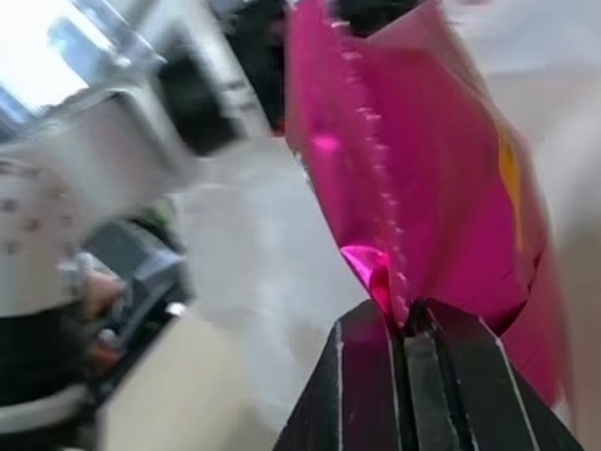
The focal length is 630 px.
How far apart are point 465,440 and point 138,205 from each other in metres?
0.269

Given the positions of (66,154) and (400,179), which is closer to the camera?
(400,179)

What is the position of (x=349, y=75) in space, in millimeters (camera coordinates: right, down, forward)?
(7, -22, 97)

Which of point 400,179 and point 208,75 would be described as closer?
point 400,179

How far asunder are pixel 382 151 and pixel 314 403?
3.9 cm

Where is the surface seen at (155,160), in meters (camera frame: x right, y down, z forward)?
(-0.069, -0.030, 0.307)

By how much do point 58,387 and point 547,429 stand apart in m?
0.274

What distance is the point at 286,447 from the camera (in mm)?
63

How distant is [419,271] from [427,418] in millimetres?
28

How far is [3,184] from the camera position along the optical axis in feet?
0.902

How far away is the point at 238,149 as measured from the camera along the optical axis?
1.015ft

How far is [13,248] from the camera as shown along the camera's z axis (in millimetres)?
276

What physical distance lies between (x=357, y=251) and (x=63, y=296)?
0.235m

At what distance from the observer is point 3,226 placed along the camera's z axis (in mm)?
273

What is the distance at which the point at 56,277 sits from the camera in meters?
0.290

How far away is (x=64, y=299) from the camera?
0.967 ft

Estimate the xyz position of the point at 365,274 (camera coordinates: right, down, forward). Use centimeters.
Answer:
(0.9, 0.7, 8.9)

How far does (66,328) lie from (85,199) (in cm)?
6.1

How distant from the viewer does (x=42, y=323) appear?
0.941 feet

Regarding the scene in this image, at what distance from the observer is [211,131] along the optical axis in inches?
12.00

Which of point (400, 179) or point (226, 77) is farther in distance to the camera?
point (226, 77)
